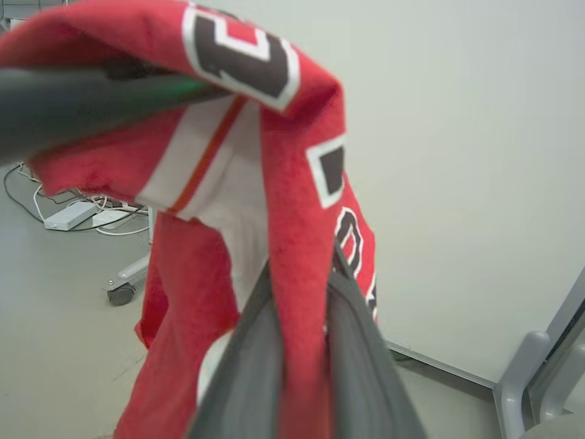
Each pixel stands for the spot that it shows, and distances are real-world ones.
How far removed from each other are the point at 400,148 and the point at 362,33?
210 millimetres

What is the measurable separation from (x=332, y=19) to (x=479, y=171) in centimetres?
37.3

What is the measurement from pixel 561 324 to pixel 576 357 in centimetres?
7.5

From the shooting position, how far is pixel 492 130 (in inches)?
18.35

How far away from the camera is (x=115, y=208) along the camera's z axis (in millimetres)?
1242

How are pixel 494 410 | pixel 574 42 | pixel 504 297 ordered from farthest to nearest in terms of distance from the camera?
pixel 494 410, pixel 504 297, pixel 574 42

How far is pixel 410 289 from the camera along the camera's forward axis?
625mm

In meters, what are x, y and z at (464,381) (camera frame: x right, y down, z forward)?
(0.421, 0.399, 0.696)

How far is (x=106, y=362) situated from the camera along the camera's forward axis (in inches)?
25.90

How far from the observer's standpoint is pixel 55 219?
1125mm

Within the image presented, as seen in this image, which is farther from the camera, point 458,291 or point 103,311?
point 103,311

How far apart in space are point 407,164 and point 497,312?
0.345 meters

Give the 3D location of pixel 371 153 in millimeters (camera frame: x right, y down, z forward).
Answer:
(152, -126, 566)

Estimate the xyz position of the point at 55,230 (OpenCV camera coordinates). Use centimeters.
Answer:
(-85.8, 3.8, 110.0)

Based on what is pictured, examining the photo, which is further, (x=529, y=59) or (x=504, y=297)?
(x=504, y=297)

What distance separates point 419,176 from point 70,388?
798mm

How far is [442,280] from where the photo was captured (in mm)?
588

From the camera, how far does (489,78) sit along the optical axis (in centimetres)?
44.5

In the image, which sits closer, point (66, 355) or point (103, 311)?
point (66, 355)

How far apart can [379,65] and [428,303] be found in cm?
48.1

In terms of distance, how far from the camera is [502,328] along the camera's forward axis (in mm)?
566

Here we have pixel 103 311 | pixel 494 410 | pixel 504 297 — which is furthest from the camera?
pixel 103 311

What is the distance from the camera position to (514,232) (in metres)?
0.501
